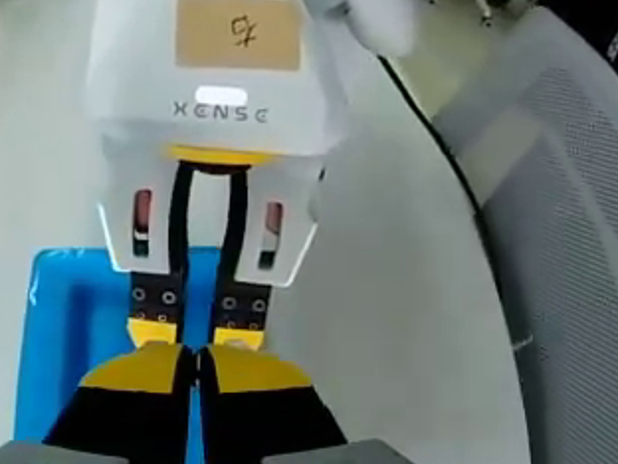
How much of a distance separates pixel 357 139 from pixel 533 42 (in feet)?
0.62

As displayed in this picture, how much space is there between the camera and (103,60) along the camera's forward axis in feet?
0.25

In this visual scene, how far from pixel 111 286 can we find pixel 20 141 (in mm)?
172

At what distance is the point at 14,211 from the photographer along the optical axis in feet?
0.87

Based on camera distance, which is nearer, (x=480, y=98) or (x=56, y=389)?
(x=56, y=389)

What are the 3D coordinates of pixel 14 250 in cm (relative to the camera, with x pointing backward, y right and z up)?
(-25.3, -21.2, -2.2)

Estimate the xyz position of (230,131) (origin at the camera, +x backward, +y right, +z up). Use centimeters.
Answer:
(-8.1, -1.6, 2.0)

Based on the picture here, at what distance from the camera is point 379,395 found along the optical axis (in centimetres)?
26.6

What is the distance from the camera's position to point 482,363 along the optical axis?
0.29 meters

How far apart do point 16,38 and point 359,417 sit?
0.51 m

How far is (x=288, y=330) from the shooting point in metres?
0.28

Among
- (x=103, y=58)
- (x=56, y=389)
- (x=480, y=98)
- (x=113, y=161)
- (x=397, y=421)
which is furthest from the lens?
(x=480, y=98)

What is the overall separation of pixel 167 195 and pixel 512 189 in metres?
0.34

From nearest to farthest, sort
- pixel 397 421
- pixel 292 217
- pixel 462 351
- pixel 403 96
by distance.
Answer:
pixel 292 217 < pixel 397 421 < pixel 462 351 < pixel 403 96

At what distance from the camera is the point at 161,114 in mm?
77

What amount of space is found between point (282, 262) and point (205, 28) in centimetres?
10.5

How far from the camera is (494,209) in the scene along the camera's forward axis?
0.39 m

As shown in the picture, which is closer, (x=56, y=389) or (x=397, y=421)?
(x=56, y=389)

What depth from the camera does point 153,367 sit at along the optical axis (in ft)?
0.31

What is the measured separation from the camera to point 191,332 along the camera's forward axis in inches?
10.10

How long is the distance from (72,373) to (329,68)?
23.9 centimetres

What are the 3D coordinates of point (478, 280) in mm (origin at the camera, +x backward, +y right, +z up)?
(-322, 140, -43)

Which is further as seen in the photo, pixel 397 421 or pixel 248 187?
pixel 397 421
